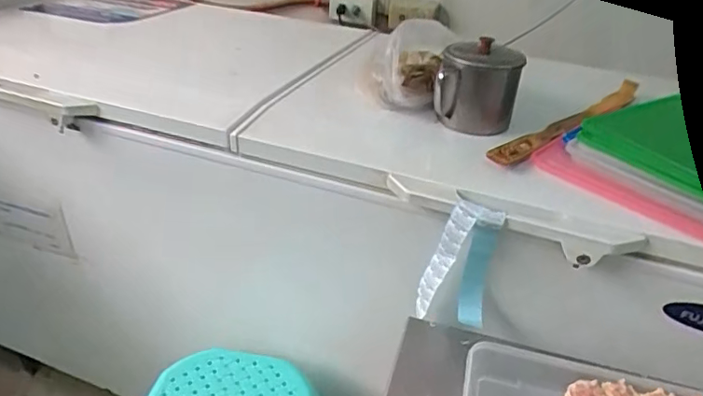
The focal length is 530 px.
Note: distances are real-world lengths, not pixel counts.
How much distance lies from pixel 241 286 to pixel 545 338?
58.7 centimetres

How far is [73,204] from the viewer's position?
103.1 cm

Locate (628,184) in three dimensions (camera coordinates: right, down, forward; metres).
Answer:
(0.373, -0.018, 0.712)

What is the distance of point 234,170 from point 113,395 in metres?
0.819

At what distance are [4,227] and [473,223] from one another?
39.64 inches

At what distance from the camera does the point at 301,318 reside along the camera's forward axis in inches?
42.78

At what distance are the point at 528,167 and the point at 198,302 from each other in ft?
2.408

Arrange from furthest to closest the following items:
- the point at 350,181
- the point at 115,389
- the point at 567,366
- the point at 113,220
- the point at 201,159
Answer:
the point at 115,389 → the point at 113,220 → the point at 201,159 → the point at 350,181 → the point at 567,366

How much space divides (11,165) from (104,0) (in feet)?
2.140

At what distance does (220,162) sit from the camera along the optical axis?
833mm

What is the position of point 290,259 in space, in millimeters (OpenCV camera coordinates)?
(-113, 113, 984)

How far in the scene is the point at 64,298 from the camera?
1.195 m

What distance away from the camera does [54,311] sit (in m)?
1.224

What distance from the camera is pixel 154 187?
36.93 inches

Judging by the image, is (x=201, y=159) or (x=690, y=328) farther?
(x=201, y=159)

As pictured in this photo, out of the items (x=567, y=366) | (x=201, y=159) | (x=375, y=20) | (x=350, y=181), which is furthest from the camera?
(x=375, y=20)

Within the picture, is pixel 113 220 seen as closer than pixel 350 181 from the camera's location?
No

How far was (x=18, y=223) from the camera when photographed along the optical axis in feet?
3.629

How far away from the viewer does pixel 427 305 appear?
736mm

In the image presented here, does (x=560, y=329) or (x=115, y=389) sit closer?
(x=560, y=329)

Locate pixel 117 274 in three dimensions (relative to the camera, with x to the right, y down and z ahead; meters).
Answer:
(-0.496, 0.161, 1.121)

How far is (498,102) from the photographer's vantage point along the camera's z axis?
0.806 m

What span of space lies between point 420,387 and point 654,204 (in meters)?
0.397
